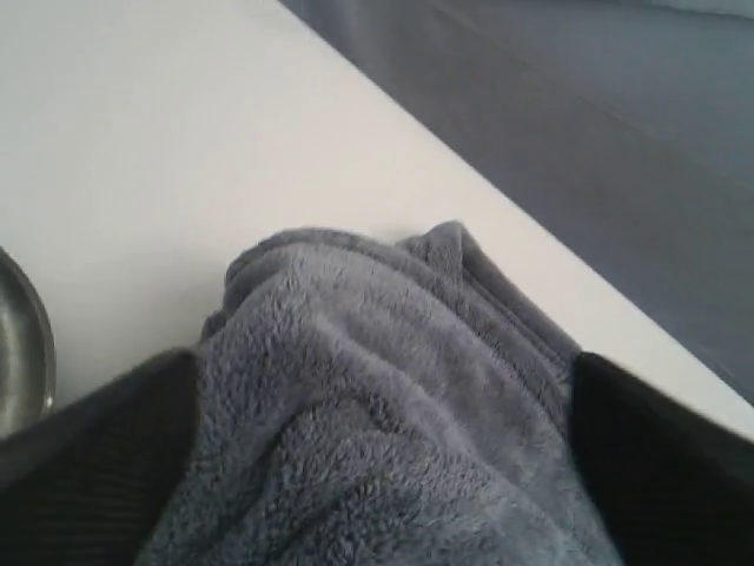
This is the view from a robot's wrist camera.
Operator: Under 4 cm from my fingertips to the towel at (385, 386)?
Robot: No
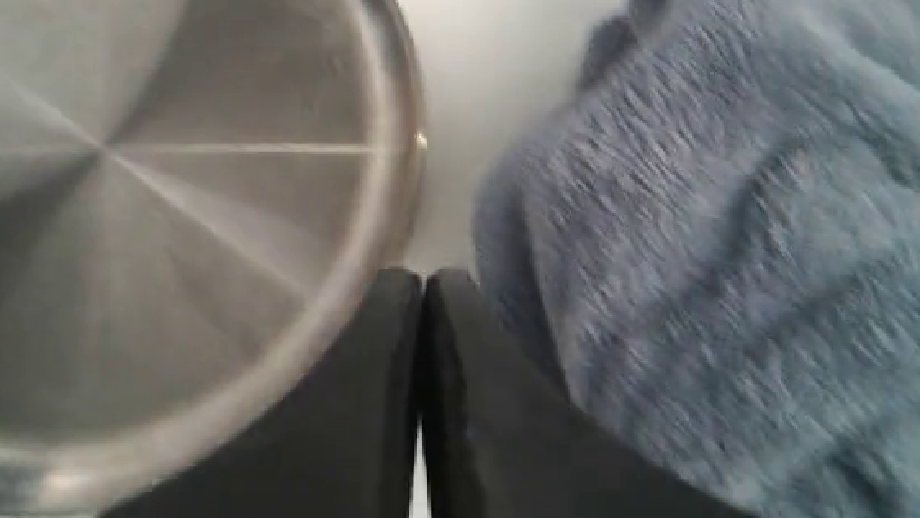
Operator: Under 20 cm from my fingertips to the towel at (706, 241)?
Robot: Yes
